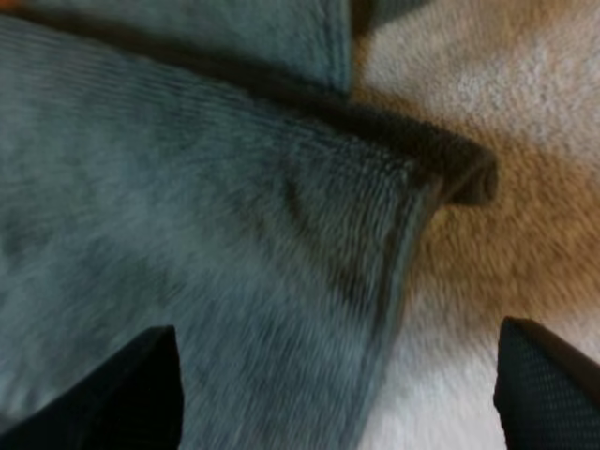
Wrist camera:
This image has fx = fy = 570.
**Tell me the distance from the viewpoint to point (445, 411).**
Point (445, 411) appears at a camera distance of 176 mm.

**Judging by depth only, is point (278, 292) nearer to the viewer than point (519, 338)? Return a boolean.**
false

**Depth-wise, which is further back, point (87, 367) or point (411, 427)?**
In terms of distance to the camera, between point (87, 367) and point (411, 427) the larger belongs to point (87, 367).

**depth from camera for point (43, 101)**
From the viewpoint of this photo, point (43, 101) is 207 mm away.

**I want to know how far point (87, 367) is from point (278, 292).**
Measured point to point, point (87, 367) and point (278, 292) are 81 mm apart.

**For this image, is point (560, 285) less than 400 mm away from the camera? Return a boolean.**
true

